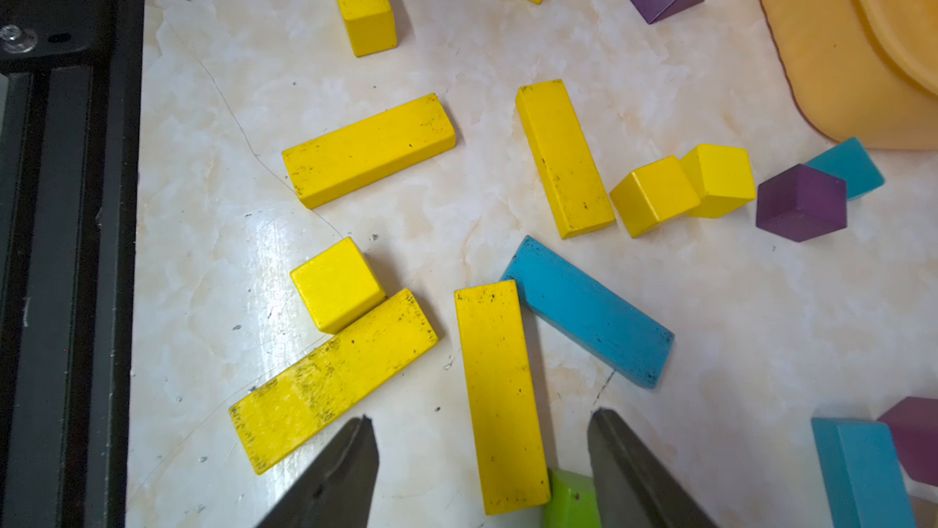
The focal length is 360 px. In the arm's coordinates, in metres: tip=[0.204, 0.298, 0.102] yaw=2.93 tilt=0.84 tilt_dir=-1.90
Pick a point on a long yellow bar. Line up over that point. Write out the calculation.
Long yellow bar: at (496, 366)
Going straight down, the gripper lands at: (460, 409)
Error right in the image: about 0.014 m
Error up in the image: about 0.018 m
Image right, in the arm's axes = (cos(yaw), sin(yaw)) = (cos(2.93), sin(2.93)) = (-0.978, 0.210)
Image up, in the arm's axes = (-sin(yaw), cos(yaw)) = (-0.210, -0.978)
Move = error right * image right + error up * image up = 0.014 * (-0.978, 0.210) + 0.018 * (-0.210, -0.978) = (-0.017, -0.015) m
Goal = tip + move = (0.204, 0.298) + (-0.017, -0.015) = (0.187, 0.283) m
Length of the move = sqrt((-0.017)^2 + (-0.015)^2) = 0.023 m
Lined up to begin with (within 0.02 m)? 0.023 >= 0.02, so no
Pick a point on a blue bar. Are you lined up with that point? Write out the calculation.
Blue bar: at (589, 311)
Going straight down, the gripper lands at: (460, 409)
Error right in the image: about 0.064 m
Error up in the image: about 0.044 m
Image right, in the arm's axes = (cos(yaw), sin(yaw)) = (cos(2.93), sin(2.93)) = (-0.978, 0.210)
Image up, in the arm's axes = (-sin(yaw), cos(yaw)) = (-0.210, -0.978)
Move = error right * image right + error up * image up = 0.064 * (-0.978, 0.210) + 0.044 * (-0.210, -0.978) = (-0.072, -0.030) m
Goal = tip + move = (0.204, 0.298) + (-0.072, -0.030) = (0.132, 0.268) m
Length of the move = sqrt((-0.072)^2 + (-0.030)^2) = 0.078 m
Lined up (within 0.02 m)? 0.078 >= 0.02, so no
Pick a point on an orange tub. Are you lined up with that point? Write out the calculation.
Orange tub: at (850, 88)
Going straight down, the gripper lands at: (460, 409)
Error right in the image: about 0.227 m
Error up in the image: about 0.170 m
Image right, in the arm's axes = (cos(yaw), sin(yaw)) = (cos(2.93), sin(2.93)) = (-0.978, 0.210)
Image up, in the arm's axes = (-sin(yaw), cos(yaw)) = (-0.210, -0.978)
Move = error right * image right + error up * image up = 0.227 * (-0.978, 0.210) + 0.170 * (-0.210, -0.978) = (-0.258, -0.119) m
Goal = tip + move = (0.204, 0.298) + (-0.258, -0.119) = (-0.054, 0.179) m
Length of the move = sqrt((-0.258)^2 + (-0.119)^2) = 0.284 m
Lined up (within 0.02 m)? 0.284 >= 0.02, so no
